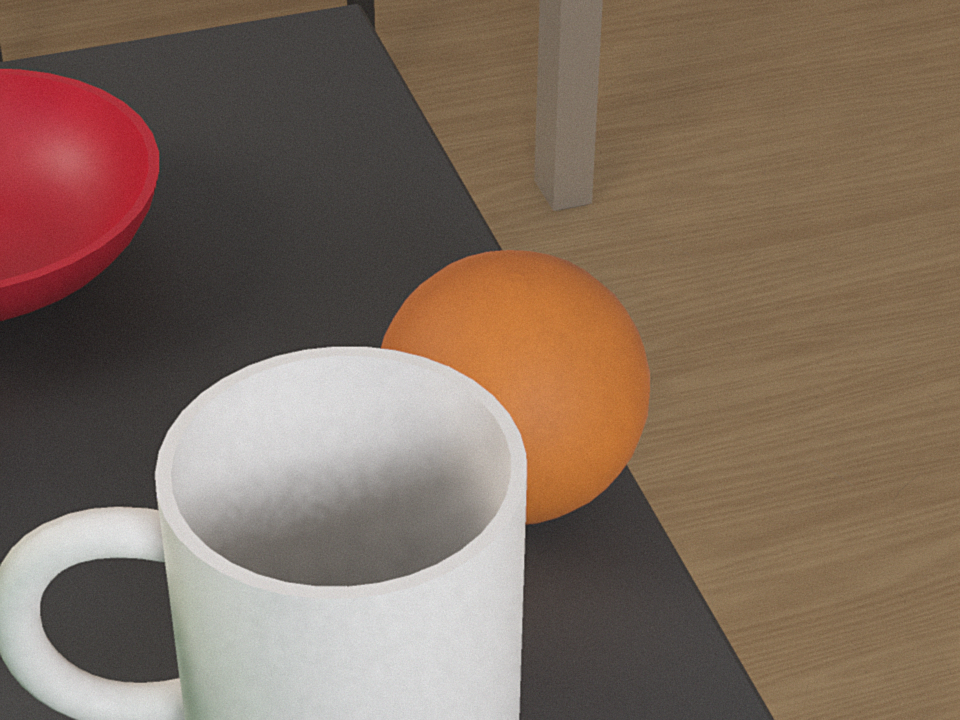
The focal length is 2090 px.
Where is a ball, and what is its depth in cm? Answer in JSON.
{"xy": [539, 364], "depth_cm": 47.5}
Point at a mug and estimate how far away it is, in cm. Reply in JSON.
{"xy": [317, 514], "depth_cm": 45.9}
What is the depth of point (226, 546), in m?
0.447
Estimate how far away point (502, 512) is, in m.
0.396
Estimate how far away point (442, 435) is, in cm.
43.7
